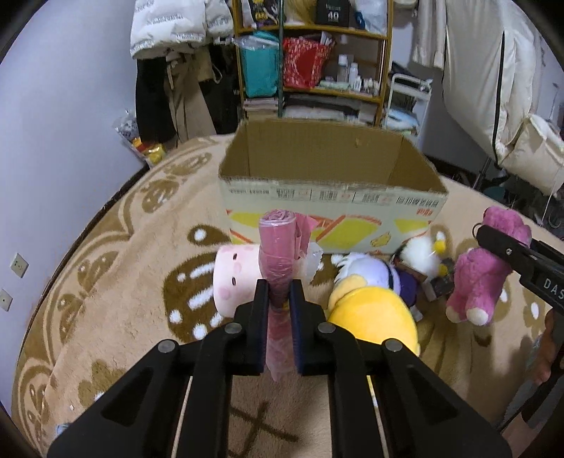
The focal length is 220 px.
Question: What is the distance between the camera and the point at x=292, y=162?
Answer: Close to 328 mm.

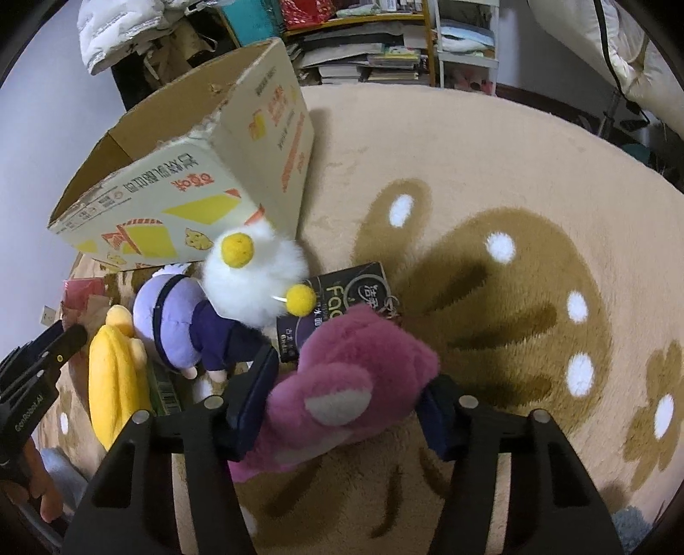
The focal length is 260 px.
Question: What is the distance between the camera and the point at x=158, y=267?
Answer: Close to 220 mm.

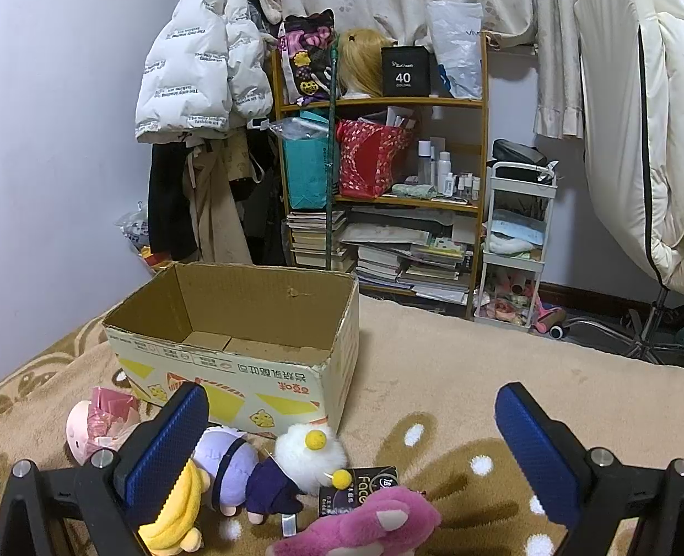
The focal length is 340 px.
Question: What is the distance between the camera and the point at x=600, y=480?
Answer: Close to 49 mm.

